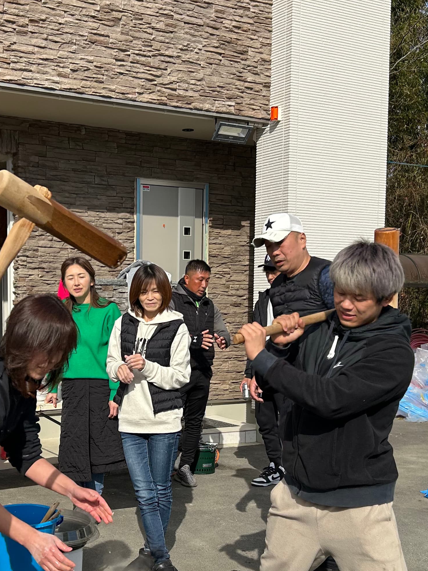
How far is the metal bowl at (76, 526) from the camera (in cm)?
374.4
